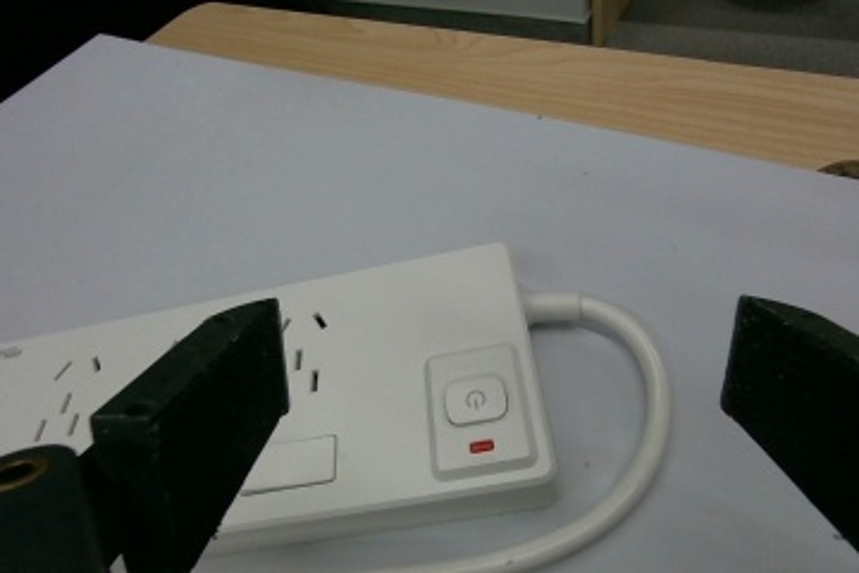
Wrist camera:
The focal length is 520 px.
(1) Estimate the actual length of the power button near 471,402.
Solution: 1.9cm.
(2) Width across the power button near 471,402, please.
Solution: 1.3cm.
